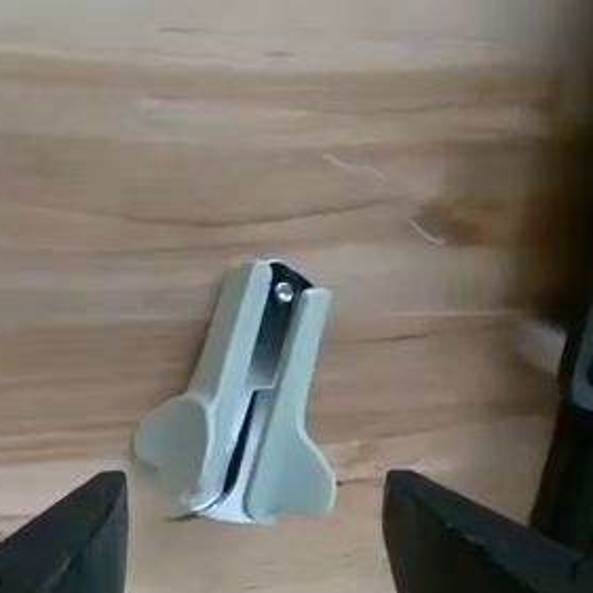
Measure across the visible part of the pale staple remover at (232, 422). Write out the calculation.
True span ≈ 6.0 cm
Edge pixels: (228, 274), (236, 523)
Span in pixels = sqrt((236 - 228)^2 + (523 - 274)^2) = 249 px
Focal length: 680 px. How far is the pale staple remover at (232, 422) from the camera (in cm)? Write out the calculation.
Depth = focal length * true span / span in pixels = 680 * 6.0 / 249 = 16.4 cm
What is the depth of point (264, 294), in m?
0.156
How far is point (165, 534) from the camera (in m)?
0.190
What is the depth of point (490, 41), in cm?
16.5
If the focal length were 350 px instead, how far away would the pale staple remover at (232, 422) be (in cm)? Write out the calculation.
Depth = focal length * true span / span in pixels = 350 * 6.0 / 249 = 8.4 cm
